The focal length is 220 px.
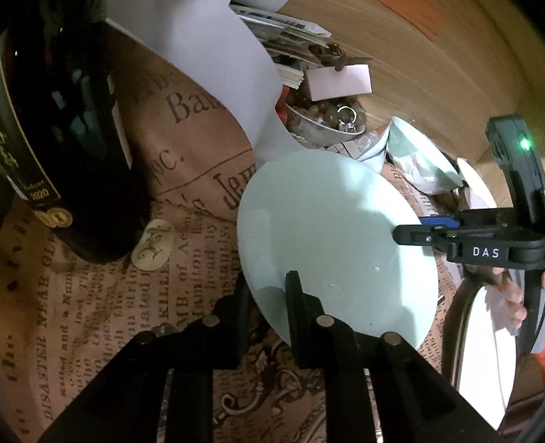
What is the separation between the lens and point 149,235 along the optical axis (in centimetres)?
12.9

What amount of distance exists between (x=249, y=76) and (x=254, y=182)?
0.234 feet

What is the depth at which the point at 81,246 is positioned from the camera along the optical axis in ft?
0.305

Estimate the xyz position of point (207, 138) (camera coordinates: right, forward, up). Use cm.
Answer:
(-3.8, 11.8, 4.8)

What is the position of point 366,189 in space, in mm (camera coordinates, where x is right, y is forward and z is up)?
(92, 204, 31)

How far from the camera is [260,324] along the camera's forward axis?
11.6 cm

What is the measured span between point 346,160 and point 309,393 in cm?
19.8

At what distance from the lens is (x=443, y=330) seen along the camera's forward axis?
0.470ft

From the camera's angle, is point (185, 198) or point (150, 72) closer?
point (150, 72)

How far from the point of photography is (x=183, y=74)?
0.092 metres

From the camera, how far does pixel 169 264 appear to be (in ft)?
0.399

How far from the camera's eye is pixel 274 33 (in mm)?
109

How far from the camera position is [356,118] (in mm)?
216

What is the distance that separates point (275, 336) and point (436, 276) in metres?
0.160

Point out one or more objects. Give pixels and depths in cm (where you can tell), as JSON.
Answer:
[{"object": "pale green plate", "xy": [336, 248], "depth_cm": 16.2}, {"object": "dark bottle", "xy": [65, 140]}]

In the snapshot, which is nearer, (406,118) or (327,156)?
(327,156)

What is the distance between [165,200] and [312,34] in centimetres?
16.4

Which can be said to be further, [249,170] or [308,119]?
[308,119]
